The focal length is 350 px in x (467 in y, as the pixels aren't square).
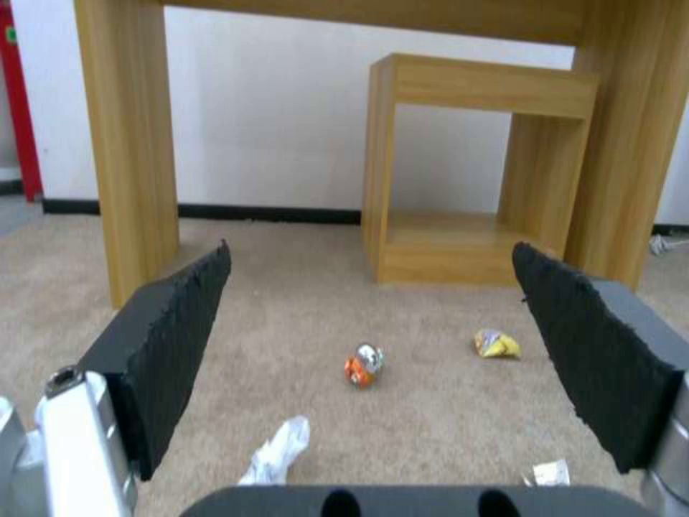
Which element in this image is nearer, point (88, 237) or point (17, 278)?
point (17, 278)

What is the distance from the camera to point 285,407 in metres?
0.619

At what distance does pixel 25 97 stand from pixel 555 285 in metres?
1.933

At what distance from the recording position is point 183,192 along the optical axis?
4.631ft

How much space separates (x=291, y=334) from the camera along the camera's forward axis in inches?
31.54

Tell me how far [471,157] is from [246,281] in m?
1.029

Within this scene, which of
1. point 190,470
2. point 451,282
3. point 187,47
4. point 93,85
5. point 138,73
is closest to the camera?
point 190,470

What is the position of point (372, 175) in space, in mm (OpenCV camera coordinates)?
(85, -203, 1134)

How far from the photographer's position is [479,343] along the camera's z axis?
77.7 centimetres

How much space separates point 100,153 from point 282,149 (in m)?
0.743

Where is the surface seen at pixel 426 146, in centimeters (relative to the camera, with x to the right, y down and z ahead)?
(33.6, -35.2, 146.1)

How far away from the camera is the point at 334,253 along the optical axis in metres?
1.207

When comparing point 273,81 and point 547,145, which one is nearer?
point 547,145

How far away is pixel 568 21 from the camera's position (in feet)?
3.739

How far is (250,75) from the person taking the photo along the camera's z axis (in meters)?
1.339

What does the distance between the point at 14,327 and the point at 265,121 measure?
0.912 m

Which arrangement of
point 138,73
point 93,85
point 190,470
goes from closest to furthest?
point 190,470 < point 93,85 < point 138,73

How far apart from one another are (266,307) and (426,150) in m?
0.901

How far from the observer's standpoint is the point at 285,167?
1430mm

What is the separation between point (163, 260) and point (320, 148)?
0.675 meters

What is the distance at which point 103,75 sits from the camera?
72.3 cm

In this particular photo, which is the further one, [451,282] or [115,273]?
[451,282]

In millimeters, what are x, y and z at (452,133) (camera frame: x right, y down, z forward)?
(444, -393, 1458)
